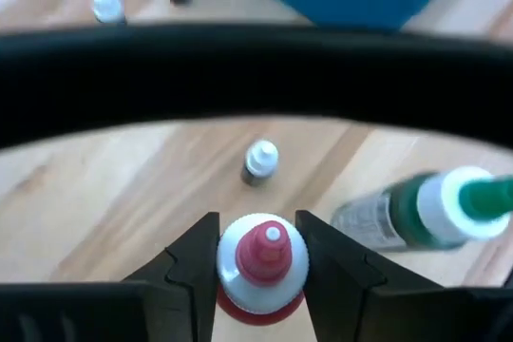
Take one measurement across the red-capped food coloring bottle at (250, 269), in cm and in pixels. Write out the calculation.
Real span: about 2.5 cm
Edge pixels: (218, 269), (307, 269)
Span in pixels = 307 - 218 = 89 px
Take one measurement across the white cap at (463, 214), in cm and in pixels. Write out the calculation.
Real span: about 2.6 cm
Edge pixels: (449, 171), (472, 239)
Span in pixels = sqrt((472 - 449)^2 + (239 - 171)^2) = 72 px
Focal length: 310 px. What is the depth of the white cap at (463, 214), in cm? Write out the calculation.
Distance = focal length * real span / span in pixels = 310 * 2.6 / 72 = 11.2 cm
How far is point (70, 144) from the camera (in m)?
0.21
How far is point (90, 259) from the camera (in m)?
0.19
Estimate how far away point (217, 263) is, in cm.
8.8
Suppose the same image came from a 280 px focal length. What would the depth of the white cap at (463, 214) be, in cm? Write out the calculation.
Distance = focal length * real span / span in pixels = 280 * 2.6 / 72 = 10.1 cm
